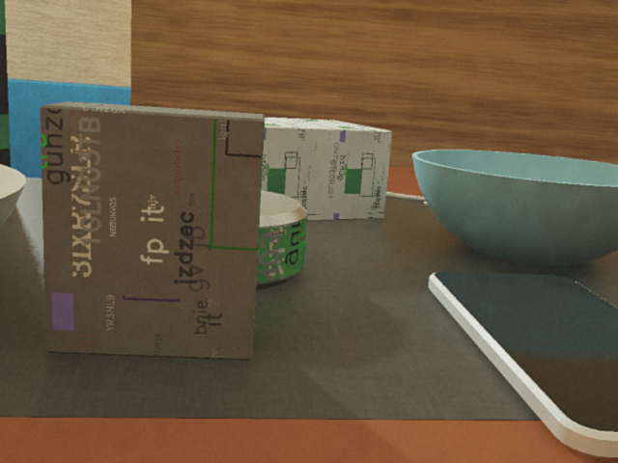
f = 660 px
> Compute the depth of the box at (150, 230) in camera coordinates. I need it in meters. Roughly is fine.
0.22m.
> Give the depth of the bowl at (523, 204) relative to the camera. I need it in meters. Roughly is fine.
0.34m.
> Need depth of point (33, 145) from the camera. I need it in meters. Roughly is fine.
2.64m.
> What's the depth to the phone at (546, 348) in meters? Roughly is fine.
0.24m.
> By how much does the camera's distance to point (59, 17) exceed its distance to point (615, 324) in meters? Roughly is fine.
3.84m.
